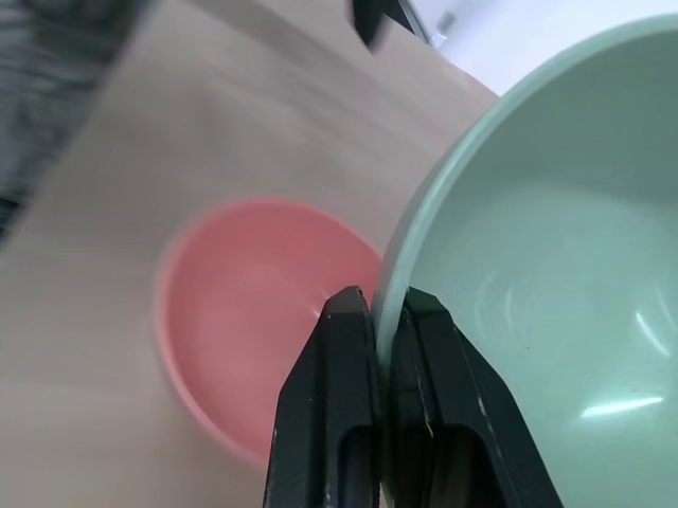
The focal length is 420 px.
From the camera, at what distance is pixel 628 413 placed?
0.134 m

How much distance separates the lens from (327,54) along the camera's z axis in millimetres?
451

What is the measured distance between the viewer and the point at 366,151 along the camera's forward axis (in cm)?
39.4

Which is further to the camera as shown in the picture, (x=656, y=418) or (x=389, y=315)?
(x=656, y=418)

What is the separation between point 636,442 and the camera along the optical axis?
0.435 ft

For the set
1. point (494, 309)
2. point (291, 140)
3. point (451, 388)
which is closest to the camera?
point (451, 388)

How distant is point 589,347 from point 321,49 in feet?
1.366

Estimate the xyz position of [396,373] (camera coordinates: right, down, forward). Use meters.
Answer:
(0.010, 0.020, 0.068)

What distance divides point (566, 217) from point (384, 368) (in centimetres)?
8.3

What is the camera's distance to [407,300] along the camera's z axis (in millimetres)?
78

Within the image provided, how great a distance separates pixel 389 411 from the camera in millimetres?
69

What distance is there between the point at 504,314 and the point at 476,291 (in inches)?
0.53

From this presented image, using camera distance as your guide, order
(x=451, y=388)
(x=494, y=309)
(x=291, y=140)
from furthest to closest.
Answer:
(x=291, y=140), (x=494, y=309), (x=451, y=388)

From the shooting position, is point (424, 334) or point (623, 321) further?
point (623, 321)

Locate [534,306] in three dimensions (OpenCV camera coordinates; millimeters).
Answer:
(60, 16, 124)

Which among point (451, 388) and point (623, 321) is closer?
point (451, 388)

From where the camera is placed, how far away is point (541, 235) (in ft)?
0.396

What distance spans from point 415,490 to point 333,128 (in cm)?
35.4

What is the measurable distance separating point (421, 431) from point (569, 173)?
0.089 meters

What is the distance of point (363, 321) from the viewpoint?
0.241 feet

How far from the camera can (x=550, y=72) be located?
7.1 centimetres

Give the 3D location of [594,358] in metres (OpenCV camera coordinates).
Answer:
(0.083, 0.033, 0.132)
